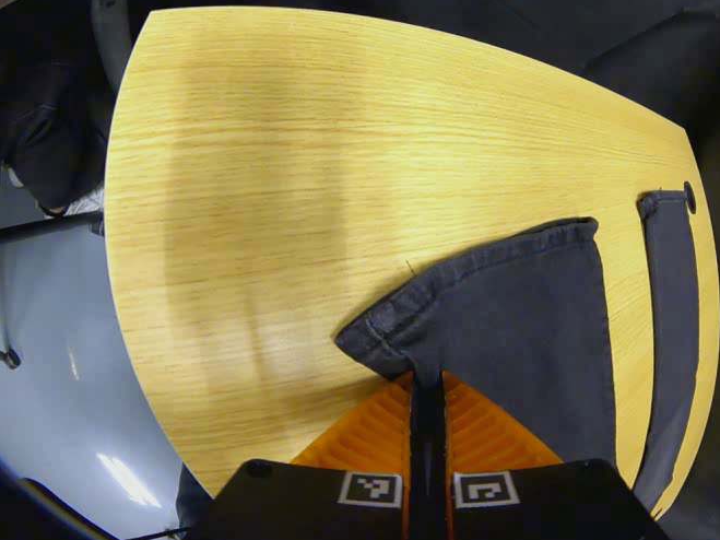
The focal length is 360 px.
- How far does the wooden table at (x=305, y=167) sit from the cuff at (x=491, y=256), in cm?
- I'd say 10.6 centimeters.
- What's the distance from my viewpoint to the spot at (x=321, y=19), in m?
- About 0.155 meters from the camera.
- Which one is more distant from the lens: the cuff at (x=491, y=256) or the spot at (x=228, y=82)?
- I think the cuff at (x=491, y=256).
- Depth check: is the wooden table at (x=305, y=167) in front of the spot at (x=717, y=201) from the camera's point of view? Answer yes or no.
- yes
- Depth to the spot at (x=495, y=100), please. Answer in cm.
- 19.3 centimeters, roughly.
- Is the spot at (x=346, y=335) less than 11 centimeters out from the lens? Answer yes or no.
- no
